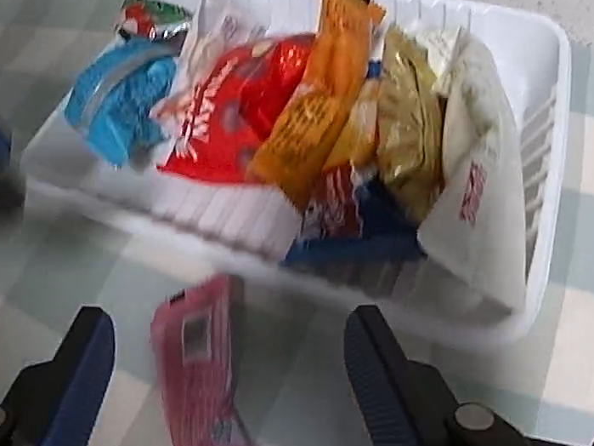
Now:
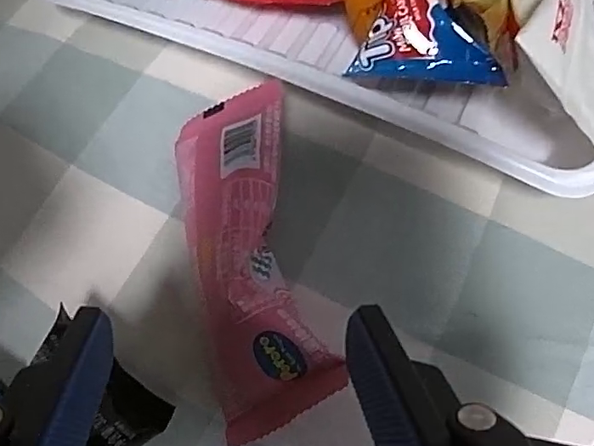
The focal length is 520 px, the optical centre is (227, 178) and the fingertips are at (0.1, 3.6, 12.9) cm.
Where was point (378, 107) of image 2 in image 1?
[313, 292]
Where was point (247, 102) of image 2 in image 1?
[202, 294]
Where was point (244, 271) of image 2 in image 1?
[204, 444]
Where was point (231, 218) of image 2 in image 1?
[189, 403]
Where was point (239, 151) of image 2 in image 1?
[194, 344]
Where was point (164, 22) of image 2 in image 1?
[128, 215]
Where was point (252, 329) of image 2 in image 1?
out of view
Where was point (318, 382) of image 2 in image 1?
out of view
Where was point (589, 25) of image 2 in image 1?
[509, 176]
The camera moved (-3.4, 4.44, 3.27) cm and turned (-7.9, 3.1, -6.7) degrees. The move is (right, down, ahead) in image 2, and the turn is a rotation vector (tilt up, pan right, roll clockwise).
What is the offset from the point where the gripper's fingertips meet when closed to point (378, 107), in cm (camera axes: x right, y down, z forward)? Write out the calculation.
Same point in image 1: (313, 292)
Lens distortion: small
Without the rotation = (313, 292) rotated by (7.9, -3.1, 6.7) degrees = (273, 226)
Parallax in y = 226 - 107 = 119 px
Pixels from centre = 226 - 178 = 48 px
Depth = (focal length · move down - pixels from centre · move ahead) / parallax = (520 · 4.44 - 48 · 3.27) / 119 = (2308.8 - 156.96) / 119 = 2151.84 / 119 = 18.1 cm
Right of the camera = (x - centre x) · depth / focal length = (378 - 227) · 18.1 / 520 = 5.3 cm
Down from the camera = (y - centre y) · depth / focal length = (107 - 178) · 18.1 / 520 = -2.5 cm
Offset = (right, down, depth) - fingertips = (5.3, -2.5, 18.1) - (0.1, 3.6, 12.9) = (5.2, -6.1, 5.2) cm
If I closed now, would that point be between the fingertips? no
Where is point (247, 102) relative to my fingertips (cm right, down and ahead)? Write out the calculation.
Same point in image 1: (202, 294)
Lens distortion: small
Without the rotation = (202, 294) rotated by (7.9, -3.1, 6.7) degrees = (165, 216)
Parallax in y = 216 - 102 = 114 px
Pixels from centre = 216 - 178 = 38 px
Depth = (focal length · move down - pixels from centre · move ahead) / parallax = (520 · 4.44 - 38 · 3.27) / 114 = (2308.8 - 124.26) / 114 = 2184.54 / 114 = 19.2 cm
Right of the camera = (x - centre x) · depth / focal length = (247 - 227) · 19.2 / 520 = 0.7 cm
Down from the camera = (y - centre y) · depth / focal length = (102 - 178) · 19.2 / 520 = -2.8 cm
Offset = (right, down, depth) - fingertips = (0.7, -2.8, 19.2) - (0.1, 3.6, 12.9) = (0.6, -6.4, 6.3) cm
If I closed now, would that point be between the fingertips? no
